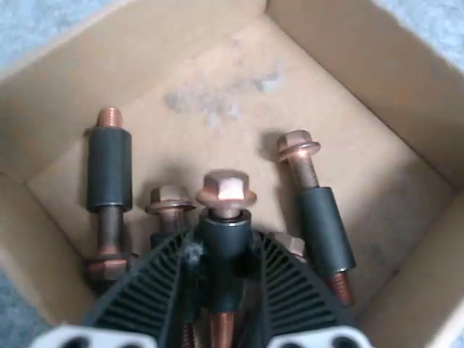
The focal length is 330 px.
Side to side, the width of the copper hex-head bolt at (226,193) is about 1.6cm.
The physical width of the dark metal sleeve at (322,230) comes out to 1.7cm.
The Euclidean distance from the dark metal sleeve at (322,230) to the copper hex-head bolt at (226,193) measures 5.3cm.
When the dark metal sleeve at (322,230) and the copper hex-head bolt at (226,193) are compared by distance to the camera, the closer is the copper hex-head bolt.
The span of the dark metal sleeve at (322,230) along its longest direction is 3.5cm.
